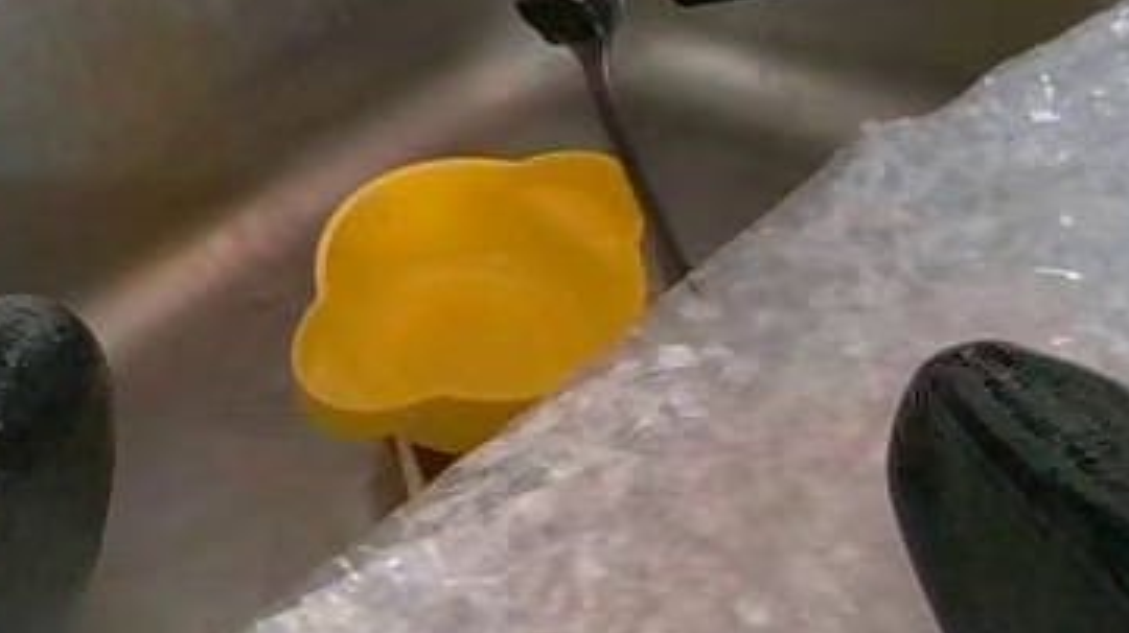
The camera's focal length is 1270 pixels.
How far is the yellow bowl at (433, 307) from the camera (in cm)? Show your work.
True size ≈ 11.1 cm
Edges: (306, 314), (644, 296)
Size in pixels = √((644 − 306)² + (314 − 296)²) = 338 px
Distance = focal length × true size ÷ size in pixels = 1270 × 11.1 ÷ 338 = 41.7 cm
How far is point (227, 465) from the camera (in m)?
0.446
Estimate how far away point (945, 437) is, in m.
0.096
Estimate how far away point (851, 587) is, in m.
0.127
